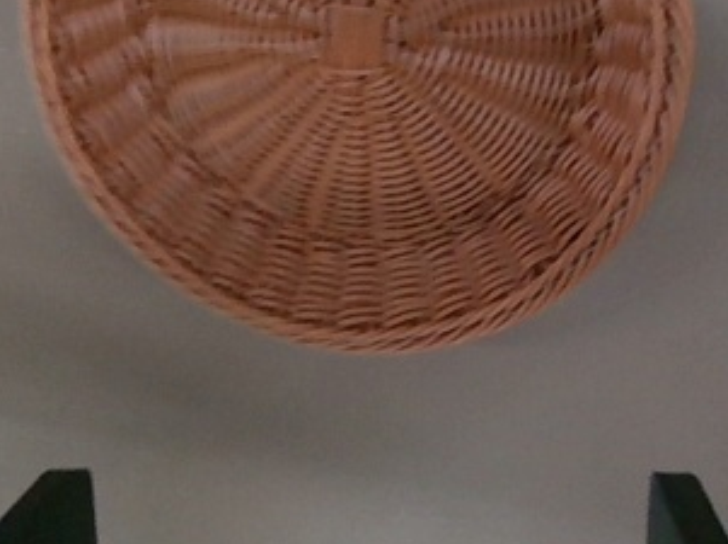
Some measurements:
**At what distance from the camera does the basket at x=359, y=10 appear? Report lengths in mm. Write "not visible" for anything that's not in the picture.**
433 mm

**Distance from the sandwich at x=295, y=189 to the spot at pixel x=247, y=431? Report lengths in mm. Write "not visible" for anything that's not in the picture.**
not visible

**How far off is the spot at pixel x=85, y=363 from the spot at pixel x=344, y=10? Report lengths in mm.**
268 mm

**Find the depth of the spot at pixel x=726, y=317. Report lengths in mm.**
478 mm

